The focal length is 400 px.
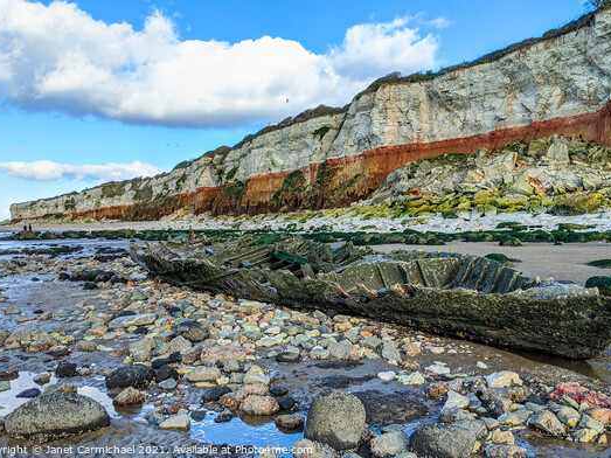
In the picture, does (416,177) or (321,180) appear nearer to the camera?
(416,177)

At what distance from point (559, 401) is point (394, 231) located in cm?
1633

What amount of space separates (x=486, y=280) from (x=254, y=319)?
323 centimetres

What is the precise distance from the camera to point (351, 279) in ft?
21.8

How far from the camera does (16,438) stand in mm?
2864

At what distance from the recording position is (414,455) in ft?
7.78

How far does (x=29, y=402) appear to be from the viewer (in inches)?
117

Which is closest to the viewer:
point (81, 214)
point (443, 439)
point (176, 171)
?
point (443, 439)

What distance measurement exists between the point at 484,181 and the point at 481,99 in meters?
8.07

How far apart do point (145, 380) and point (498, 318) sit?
3.45 meters

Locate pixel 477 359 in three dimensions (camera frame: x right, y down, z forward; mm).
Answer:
(1730, 1310, 3937)

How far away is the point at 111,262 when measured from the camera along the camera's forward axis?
47.9 feet

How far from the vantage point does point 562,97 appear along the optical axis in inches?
981

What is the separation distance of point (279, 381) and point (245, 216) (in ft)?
124

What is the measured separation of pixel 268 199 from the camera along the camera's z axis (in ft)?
140

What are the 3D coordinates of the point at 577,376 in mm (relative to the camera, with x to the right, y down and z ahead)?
(2361, 1280, 3356)

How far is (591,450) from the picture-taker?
235 centimetres

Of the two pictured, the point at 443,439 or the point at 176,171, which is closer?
the point at 443,439

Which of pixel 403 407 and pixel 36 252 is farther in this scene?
pixel 36 252

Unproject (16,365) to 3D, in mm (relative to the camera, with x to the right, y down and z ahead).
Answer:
(-3106, 1467, 4423)

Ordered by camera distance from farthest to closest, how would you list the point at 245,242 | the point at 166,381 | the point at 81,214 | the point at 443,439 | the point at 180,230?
the point at 81,214, the point at 180,230, the point at 245,242, the point at 166,381, the point at 443,439

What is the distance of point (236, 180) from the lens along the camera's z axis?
47681 mm

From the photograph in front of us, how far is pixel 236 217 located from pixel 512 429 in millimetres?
40820
